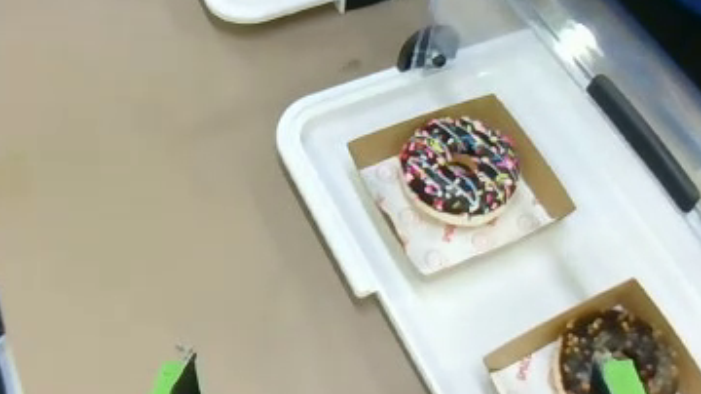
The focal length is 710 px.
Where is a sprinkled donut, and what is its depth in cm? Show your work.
Location: (460, 166)
Edge pixels: (402, 171), (518, 171)
Size in pixels = 518 - 402 = 116 px
True size ~ 9.1 cm
Depth = focal length * true size / size in pixels = 710 * 9.1 / 116 = 55.7 cm
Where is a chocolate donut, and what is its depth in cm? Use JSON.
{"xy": [616, 332], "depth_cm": 48.2}
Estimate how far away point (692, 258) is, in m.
0.557
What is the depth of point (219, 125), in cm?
59.1
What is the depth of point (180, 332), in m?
0.490
